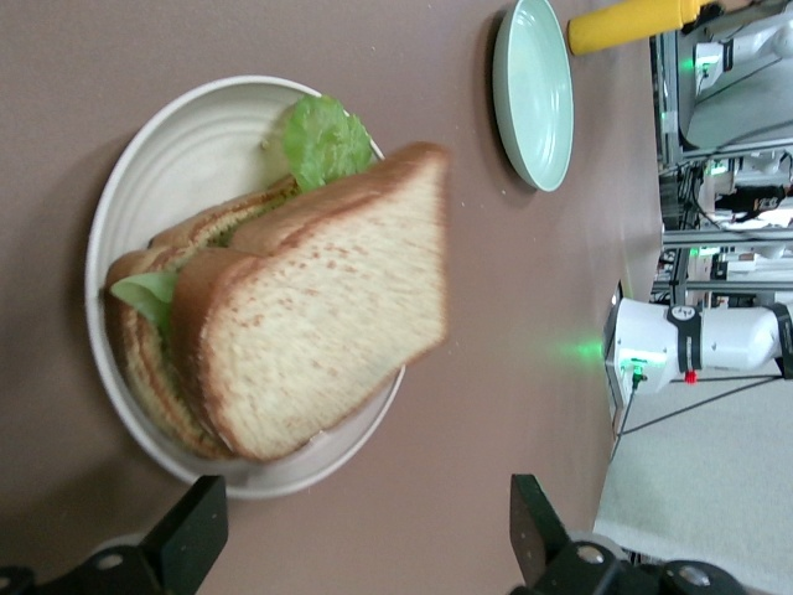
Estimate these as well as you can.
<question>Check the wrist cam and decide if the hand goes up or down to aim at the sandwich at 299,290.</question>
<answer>I'd say up.</answer>
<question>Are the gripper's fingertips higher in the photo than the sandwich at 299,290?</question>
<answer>No.</answer>
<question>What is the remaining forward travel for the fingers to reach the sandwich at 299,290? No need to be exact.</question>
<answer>Around 33 millimetres to go.</answer>
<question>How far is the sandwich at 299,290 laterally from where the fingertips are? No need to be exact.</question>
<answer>Roughly 30 millimetres to the left.</answer>
